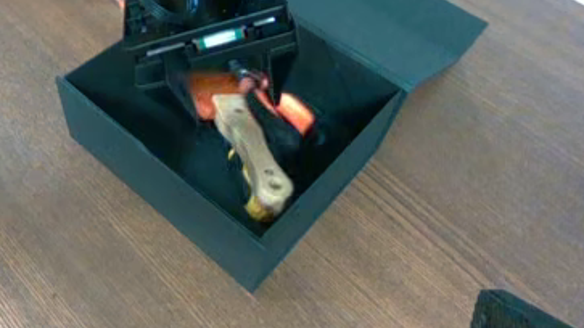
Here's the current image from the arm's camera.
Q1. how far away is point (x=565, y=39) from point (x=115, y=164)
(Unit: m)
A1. 0.516m

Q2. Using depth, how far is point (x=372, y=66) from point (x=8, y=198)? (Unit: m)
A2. 0.307m

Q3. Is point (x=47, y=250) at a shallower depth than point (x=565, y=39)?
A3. yes

